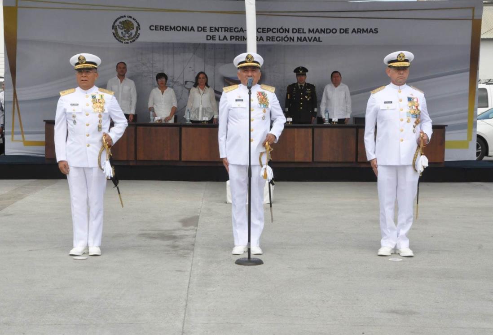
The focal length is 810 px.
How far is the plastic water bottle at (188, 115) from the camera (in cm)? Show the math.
Edges: (187, 108), (188, 123)
Real size ≈ 25.4 cm
Size in pixels = sqrt((188 - 187)^2 + (123 - 108)^2) = 15 px
Distance = focal length * real size / size in pixels = 810 * 25.4 / 15 = 1371.6 cm
